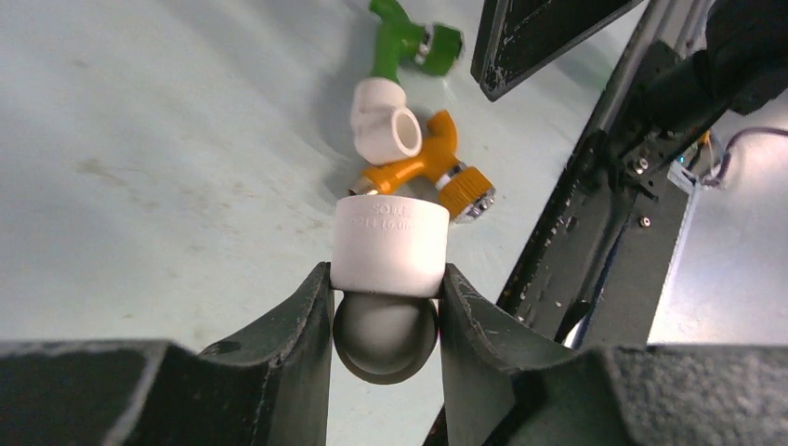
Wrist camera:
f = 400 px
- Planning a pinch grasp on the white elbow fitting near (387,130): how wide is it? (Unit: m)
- 0.042 metres.
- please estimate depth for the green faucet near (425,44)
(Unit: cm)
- 31.0 centimetres.
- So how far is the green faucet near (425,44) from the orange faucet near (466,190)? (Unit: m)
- 0.125 metres.
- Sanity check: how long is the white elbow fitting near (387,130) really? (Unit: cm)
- 6.1 centimetres.
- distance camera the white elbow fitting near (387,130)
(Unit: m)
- 0.258 metres.
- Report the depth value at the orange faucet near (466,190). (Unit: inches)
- 11.0 inches.
